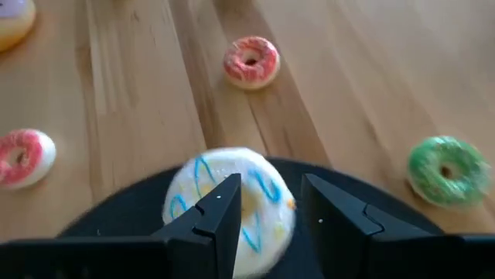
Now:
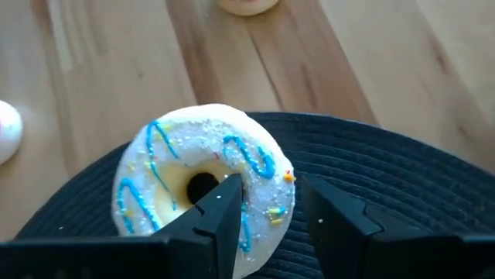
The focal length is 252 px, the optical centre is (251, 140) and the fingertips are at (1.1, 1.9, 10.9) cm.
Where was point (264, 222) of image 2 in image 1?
[272, 234]
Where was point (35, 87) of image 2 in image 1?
[71, 125]
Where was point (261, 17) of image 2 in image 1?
[257, 92]
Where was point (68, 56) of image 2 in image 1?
[104, 104]
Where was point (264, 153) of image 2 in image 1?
[273, 183]
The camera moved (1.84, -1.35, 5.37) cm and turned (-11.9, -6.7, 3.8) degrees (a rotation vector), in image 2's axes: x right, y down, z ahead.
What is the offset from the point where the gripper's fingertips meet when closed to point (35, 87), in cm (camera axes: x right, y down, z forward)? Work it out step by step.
Same point in image 1: (71, 125)
Lens distortion: small
With the camera's turn undone = (71, 125) rotated by (11.9, 6.7, -3.8) degrees = (106, 85)
Shift in x = 106 - 35 = 71 px
Pixels from centre = 106 - 251 = -145 px
Depth = (focal length · move right - pixels from centre · move ahead) / shift = (252 · 1.84 - (-145) · 5.37) / 71 = (463.68 - (-778.65)) / 71 = 1242.33 / 71 = 17.5 cm
Right of the camera ≈ -15.3 cm
Down from the camera ≈ -3.7 cm
From the fingertips = (right, down, depth) - fingertips = (-15.3, -3.7, 17.5) - (1.1, 1.9, 10.9) = (-16.4, -5.6, 6.6) cm
Between the fingers? no
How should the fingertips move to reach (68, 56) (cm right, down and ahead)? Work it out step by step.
Same point in image 1: (104, 104)
Lens distortion: small
With the camera's turn undone = (104, 104) rotated by (11.9, 6.7, -3.8) degrees = (132, 61)
Shift in x = 132 - 68 = 64 px
Pixels from centre = 132 - 251 = -119 px
Depth = (focal length · move right - pixels from centre · move ahead) / shift = (252 · 1.84 - (-119) · 5.37) / 64 = (463.68 - (-639.03)) / 64 = 1102.71 / 64 = 17.2 cm
Right of the camera ≈ -12.7 cm
Down from the camera ≈ -5.9 cm
From the fingertips = (right, down, depth) - fingertips = (-12.7, -5.9, 17.2) - (1.1, 1.9, 10.9) = (-13.8, -7.8, 6.3) cm
Between the fingers? no
